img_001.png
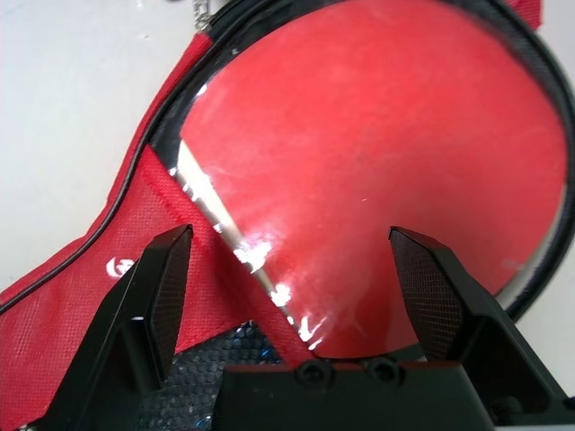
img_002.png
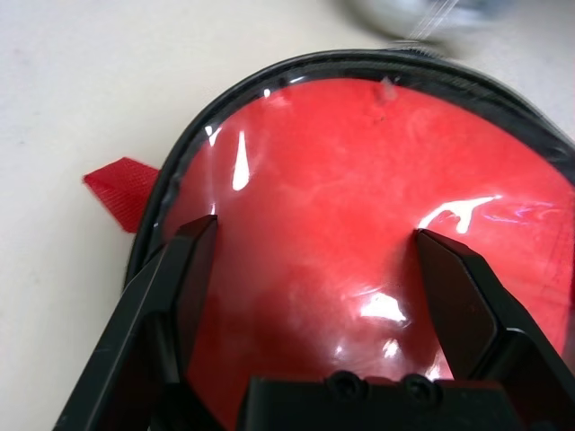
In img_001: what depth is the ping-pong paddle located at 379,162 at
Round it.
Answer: It's about 16 centimeters away.
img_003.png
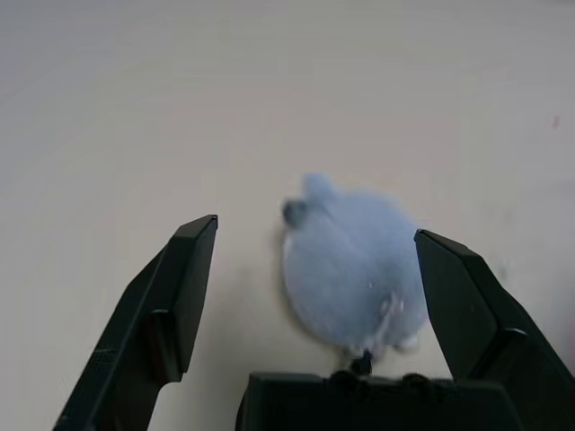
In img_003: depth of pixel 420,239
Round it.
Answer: Pixel 420,239 sits about 12 centimeters away.
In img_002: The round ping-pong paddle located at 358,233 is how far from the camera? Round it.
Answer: It's about 13 centimeters away.
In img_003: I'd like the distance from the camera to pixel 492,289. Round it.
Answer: It's roughly 9 centimeters from the lens.
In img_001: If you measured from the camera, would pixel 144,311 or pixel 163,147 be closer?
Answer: Pixel 144,311, it seems.
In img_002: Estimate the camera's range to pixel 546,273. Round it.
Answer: 13 centimeters.
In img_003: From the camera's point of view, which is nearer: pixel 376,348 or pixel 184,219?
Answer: Pixel 376,348 is closer to the camera.
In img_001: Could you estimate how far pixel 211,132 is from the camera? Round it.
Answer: Around 16 centimeters.
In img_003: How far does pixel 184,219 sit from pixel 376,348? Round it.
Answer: Straight line: 15 centimeters.
